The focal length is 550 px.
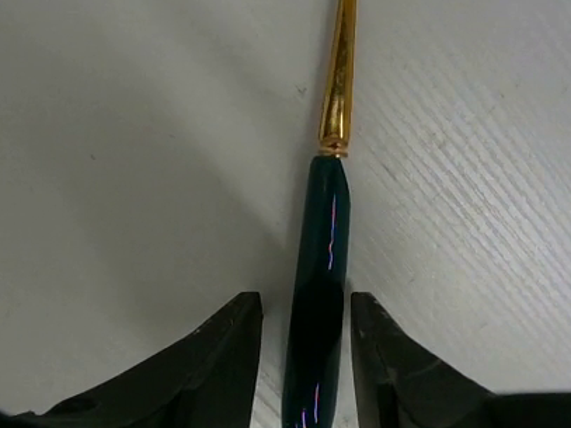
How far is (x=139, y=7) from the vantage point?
0.139m

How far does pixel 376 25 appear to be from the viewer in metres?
0.141

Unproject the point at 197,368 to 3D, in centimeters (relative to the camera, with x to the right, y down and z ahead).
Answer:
(-1.5, 2.6, 9.1)

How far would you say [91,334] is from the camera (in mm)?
154

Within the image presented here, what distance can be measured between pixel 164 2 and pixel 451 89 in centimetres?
7.6

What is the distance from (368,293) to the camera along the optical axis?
0.480ft

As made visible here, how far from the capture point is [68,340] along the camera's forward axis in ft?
0.505

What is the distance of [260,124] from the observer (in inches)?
5.70

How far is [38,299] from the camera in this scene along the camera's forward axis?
152 millimetres

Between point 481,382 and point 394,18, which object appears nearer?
point 394,18

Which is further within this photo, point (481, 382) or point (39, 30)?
point (481, 382)

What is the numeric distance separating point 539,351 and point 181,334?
10.8 cm

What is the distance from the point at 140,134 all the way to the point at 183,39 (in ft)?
0.084

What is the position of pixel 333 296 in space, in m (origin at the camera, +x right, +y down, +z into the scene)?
(0.013, 0.022, 0.144)

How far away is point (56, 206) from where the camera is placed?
0.147 meters

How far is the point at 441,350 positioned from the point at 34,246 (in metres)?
0.117

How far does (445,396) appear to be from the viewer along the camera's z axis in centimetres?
7.5

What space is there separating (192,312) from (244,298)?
0.075 feet

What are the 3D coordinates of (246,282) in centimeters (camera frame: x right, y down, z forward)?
(-1.1, 1.9, 15.3)

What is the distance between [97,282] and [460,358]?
107 mm
